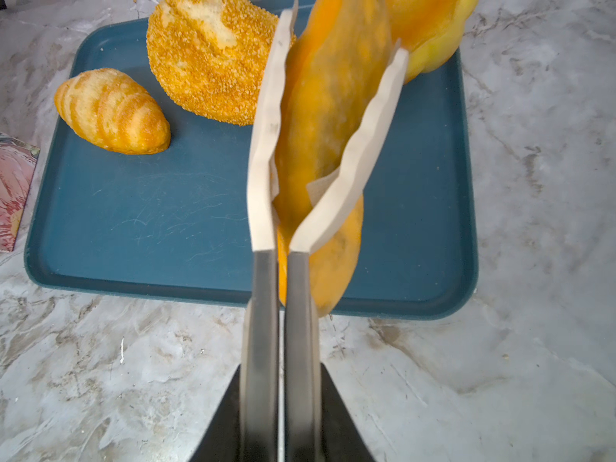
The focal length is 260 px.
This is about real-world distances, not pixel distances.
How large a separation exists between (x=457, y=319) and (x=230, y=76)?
0.744 ft

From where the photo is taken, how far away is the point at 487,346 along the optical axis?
18.3 cm

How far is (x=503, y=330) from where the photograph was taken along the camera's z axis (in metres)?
0.184

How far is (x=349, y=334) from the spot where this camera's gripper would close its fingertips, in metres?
0.107

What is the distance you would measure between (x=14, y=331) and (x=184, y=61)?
282mm

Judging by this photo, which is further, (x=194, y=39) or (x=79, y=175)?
(x=79, y=175)

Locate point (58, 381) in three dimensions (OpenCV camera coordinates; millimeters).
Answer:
(-218, 123, 205)

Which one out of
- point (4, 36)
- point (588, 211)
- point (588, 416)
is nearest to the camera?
point (588, 416)

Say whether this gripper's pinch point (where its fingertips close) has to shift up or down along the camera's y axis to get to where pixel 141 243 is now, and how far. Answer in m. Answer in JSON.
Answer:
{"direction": "up", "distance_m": 0.039}

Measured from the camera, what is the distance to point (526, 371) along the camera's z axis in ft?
0.586

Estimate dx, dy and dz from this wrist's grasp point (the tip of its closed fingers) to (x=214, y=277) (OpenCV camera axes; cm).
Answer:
(-6.6, -1.4, 11.0)

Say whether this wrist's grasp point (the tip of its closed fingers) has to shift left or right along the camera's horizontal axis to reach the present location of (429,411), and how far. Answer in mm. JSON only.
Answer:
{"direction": "right", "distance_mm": 89}

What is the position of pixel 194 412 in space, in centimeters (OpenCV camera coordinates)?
(-8.7, 12.9, 19.0)

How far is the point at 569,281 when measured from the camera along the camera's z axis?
187mm

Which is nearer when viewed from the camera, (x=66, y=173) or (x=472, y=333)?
(x=472, y=333)

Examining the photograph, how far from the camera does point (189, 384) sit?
0.195 metres

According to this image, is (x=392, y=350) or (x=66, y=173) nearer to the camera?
(x=392, y=350)

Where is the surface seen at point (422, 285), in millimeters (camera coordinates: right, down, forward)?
(79, 35, 191)

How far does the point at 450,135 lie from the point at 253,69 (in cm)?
15.5

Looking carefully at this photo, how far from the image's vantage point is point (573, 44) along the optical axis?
22.0 centimetres

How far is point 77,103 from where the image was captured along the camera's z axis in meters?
0.195

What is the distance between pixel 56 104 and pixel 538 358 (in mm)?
428

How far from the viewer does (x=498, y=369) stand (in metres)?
0.180

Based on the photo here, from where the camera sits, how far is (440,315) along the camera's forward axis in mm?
176

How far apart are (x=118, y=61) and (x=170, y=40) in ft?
0.477

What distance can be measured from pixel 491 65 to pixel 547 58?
0.038 m

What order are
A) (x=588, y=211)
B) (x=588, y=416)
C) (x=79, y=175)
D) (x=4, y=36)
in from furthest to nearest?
(x=4, y=36) > (x=79, y=175) > (x=588, y=211) > (x=588, y=416)
